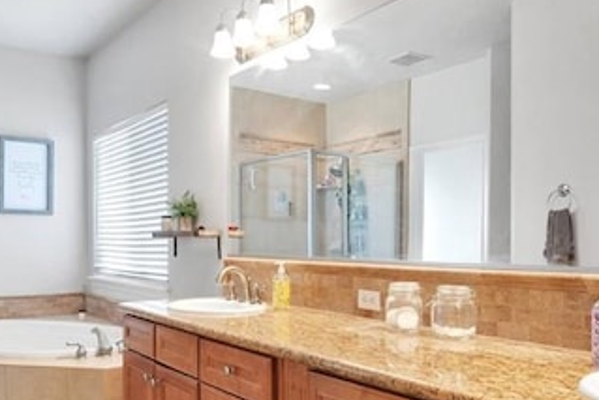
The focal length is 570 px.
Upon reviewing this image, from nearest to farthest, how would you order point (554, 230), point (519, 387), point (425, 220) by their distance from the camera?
point (519, 387) < point (554, 230) < point (425, 220)

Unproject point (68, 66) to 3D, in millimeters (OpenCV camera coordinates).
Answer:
(-1772, -1002, 4369)

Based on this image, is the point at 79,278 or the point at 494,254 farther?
the point at 79,278

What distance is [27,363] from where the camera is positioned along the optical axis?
2.63 meters

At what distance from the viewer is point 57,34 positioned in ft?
12.9

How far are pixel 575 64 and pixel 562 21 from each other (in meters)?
0.13

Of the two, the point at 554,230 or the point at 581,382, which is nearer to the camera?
the point at 581,382

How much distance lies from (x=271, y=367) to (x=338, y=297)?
2.35 feet

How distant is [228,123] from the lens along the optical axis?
279 centimetres

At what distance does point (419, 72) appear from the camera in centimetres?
193

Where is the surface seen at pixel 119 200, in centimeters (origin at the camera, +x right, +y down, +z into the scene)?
(-128, 1, 398)

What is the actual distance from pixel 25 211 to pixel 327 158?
2.81 metres

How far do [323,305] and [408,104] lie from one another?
815 millimetres

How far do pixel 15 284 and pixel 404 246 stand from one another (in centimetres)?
323

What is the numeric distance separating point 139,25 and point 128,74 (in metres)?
0.32

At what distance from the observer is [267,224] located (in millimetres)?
2591

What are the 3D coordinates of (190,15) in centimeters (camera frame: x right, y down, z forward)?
(-59, -97, 313)

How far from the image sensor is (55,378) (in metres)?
2.57

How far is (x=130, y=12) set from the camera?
3.60 m

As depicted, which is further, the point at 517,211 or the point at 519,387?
the point at 517,211

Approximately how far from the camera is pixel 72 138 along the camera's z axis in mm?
4357

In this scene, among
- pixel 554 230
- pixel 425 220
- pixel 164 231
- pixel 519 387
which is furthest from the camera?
pixel 164 231

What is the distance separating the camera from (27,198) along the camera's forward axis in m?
4.11
